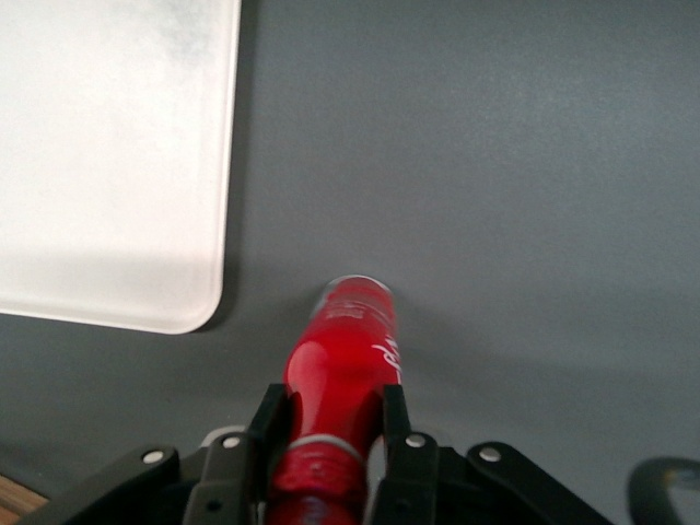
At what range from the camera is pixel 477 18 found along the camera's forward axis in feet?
0.837

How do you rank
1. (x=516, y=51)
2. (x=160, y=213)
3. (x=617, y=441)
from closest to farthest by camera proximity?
(x=516, y=51) < (x=160, y=213) < (x=617, y=441)

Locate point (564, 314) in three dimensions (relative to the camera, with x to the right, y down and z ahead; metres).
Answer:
(0.143, 0.035, 0.287)

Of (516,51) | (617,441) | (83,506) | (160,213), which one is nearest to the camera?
(83,506)

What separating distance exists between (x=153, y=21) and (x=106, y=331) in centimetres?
20.8

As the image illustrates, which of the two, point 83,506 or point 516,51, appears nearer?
point 83,506

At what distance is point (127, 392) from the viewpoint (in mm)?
302

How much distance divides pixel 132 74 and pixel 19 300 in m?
0.175

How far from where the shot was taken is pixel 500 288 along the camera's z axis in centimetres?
28.4

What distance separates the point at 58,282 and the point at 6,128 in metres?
0.105

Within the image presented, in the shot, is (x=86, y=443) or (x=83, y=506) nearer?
(x=83, y=506)

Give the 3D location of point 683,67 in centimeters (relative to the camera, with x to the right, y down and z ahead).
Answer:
(20.2, -12.1, 25.8)

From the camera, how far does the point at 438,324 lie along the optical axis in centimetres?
28.9

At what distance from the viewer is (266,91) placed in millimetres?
265

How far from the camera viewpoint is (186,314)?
28.9cm

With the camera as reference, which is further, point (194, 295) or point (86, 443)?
point (86, 443)

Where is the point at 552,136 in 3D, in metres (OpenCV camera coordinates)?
(0.126, -0.081, 0.267)

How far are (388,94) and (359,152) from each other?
0.131 feet

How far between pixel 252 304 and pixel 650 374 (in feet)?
0.927

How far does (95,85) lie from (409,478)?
0.969 ft

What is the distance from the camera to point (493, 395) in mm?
298

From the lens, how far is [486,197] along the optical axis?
274 millimetres

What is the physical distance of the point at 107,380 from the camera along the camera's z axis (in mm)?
301
